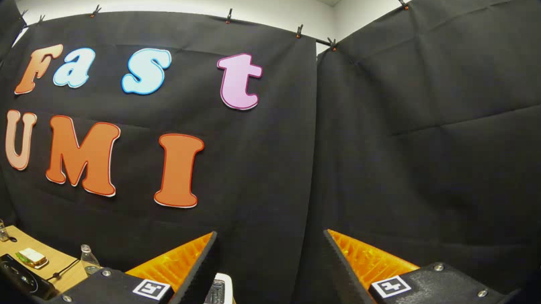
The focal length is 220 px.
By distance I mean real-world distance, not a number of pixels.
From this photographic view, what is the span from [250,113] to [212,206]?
405 millimetres

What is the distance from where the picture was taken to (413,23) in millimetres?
473

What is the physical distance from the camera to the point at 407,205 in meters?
0.499

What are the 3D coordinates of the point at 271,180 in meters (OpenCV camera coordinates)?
(0.003, 0.120, 0.796)

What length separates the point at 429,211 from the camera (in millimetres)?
434

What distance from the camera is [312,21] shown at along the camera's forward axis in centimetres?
163.1

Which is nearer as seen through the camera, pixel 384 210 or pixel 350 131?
pixel 384 210

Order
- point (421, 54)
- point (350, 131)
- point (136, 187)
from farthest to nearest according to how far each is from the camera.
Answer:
point (350, 131), point (136, 187), point (421, 54)

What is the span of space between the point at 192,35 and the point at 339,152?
797 mm

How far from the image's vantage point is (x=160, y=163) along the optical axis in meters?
0.660

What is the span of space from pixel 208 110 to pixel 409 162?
66.6 cm

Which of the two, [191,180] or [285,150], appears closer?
[191,180]

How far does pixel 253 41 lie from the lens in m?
0.778

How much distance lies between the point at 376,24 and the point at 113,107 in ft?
3.436

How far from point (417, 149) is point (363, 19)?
1389 mm

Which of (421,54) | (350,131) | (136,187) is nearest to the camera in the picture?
(421,54)

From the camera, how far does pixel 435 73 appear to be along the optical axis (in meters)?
0.429

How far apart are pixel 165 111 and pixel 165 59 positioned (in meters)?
0.238

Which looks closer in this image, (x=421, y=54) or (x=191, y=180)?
(x=421, y=54)

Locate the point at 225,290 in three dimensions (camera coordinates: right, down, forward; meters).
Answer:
(-0.110, 0.395, 0.425)

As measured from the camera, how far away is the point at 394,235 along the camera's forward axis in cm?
50.7

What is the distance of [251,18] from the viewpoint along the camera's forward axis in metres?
1.478

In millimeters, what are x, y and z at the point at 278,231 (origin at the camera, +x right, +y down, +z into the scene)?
(32, 354, 785)
